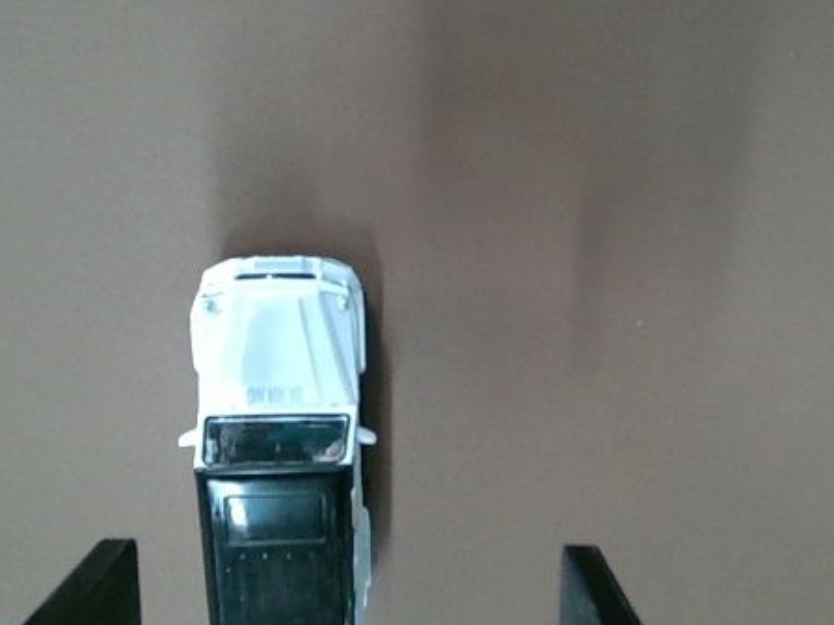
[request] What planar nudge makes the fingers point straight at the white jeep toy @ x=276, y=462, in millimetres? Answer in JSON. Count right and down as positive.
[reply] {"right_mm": -23, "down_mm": -11}
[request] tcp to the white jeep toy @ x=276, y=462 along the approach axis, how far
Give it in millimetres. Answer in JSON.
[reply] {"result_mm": 33}
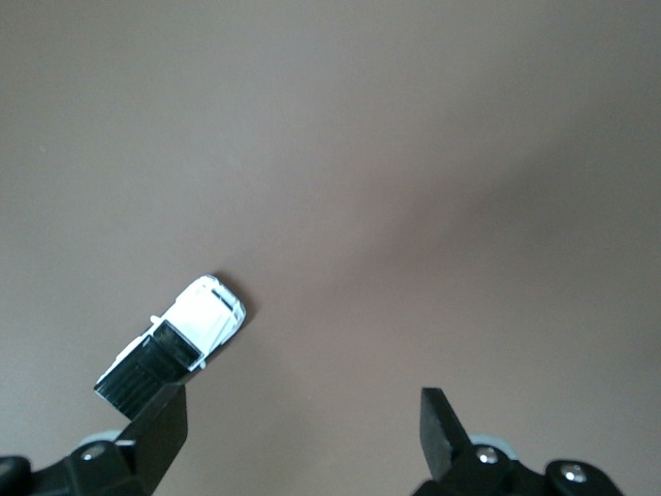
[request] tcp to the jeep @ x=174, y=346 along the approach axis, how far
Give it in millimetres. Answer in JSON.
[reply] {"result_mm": 136}
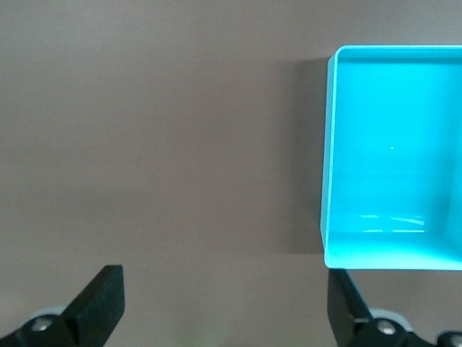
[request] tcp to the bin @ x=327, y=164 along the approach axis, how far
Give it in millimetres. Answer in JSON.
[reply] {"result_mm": 368}
